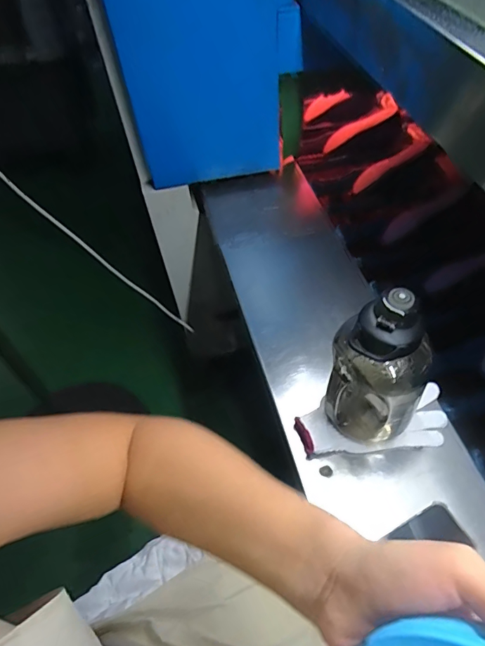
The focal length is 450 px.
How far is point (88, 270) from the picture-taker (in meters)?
1.35

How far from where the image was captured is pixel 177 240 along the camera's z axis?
1019 mm

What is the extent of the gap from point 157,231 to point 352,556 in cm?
87.6

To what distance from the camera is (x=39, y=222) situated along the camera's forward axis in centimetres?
124.9

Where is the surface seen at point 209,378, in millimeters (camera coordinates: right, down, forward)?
(-98, 190, 1492)

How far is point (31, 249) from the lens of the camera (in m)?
1.29

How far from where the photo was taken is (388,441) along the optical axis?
58.4 cm

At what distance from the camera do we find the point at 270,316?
2.526ft

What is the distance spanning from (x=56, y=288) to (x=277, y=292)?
31.45 inches

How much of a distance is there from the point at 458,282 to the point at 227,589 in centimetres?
64.9

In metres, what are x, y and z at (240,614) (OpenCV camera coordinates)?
(0.000, 0.317, 0.459)

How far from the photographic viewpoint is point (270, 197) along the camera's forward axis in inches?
37.88

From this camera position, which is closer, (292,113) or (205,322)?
(292,113)

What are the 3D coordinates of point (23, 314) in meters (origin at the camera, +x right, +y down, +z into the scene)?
(-0.612, -0.014, 1.375)

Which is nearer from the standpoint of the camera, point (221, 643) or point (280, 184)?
point (221, 643)

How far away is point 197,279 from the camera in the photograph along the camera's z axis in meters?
1.14

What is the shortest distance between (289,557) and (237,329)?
100.2 centimetres

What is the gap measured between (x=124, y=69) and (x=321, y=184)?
1.548ft

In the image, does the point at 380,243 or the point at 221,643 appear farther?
the point at 380,243

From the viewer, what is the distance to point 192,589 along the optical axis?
486mm

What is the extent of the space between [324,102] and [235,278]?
0.67 metres

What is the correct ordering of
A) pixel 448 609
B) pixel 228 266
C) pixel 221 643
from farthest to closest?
pixel 228 266 → pixel 221 643 → pixel 448 609

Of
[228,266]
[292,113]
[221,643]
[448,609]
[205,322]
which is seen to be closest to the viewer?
[448,609]
